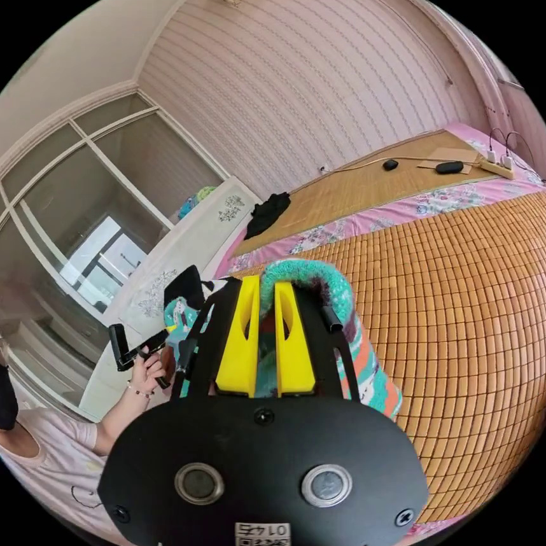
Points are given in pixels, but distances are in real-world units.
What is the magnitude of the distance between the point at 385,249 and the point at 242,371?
0.586m

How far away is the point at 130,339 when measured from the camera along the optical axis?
0.966 meters

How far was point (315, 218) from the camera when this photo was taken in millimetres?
943

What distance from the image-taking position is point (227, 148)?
1.431 metres

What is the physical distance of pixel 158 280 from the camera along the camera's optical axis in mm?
1133

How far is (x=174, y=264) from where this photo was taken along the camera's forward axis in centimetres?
121.5

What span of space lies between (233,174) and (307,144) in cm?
80.2

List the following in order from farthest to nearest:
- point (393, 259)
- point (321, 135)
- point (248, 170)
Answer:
point (248, 170), point (321, 135), point (393, 259)

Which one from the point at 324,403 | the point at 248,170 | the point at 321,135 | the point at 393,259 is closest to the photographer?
the point at 324,403

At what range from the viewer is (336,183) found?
1.074 meters

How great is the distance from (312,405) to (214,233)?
1535 mm

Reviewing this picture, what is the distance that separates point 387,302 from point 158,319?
1.353 meters

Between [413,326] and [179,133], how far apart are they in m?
2.205

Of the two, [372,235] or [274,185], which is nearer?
[372,235]

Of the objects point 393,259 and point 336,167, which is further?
point 336,167

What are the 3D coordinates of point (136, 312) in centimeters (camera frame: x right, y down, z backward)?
(-96.1, 27.2, -101.5)

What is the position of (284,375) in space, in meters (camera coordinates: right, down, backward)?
(0.005, 0.039, -0.061)

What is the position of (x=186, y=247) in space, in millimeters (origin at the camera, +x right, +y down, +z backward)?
(-672, -204, -1285)

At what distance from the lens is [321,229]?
837 millimetres

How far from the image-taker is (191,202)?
151.3cm

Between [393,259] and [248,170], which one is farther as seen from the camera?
[248,170]

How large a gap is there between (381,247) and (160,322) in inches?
54.38

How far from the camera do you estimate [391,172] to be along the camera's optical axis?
749 mm
